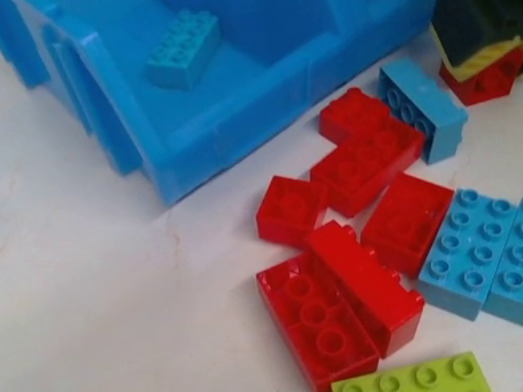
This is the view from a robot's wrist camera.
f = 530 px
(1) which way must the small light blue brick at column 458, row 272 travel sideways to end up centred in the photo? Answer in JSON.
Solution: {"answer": "left"}
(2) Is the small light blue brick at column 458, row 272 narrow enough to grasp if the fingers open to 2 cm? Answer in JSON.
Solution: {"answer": false}
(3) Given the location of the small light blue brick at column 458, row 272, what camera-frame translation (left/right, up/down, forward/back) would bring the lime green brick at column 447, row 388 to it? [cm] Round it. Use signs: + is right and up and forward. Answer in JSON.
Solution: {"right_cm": 2, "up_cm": 5, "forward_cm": 3}
